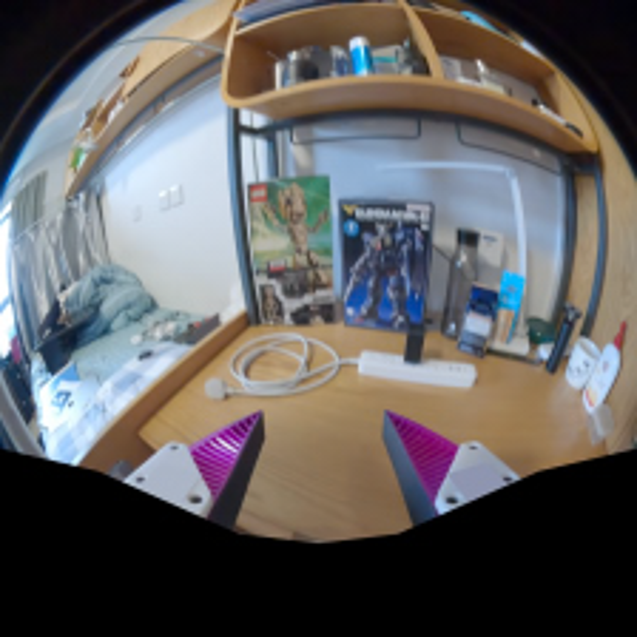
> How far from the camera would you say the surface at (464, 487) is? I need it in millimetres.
62 millimetres
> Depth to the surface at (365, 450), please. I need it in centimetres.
30.5 centimetres
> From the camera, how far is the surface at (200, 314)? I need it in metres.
1.066 metres
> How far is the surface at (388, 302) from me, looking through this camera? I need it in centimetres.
53.9 centimetres
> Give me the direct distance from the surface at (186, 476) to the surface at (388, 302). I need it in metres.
0.519 metres
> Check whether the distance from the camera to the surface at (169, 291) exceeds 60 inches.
no
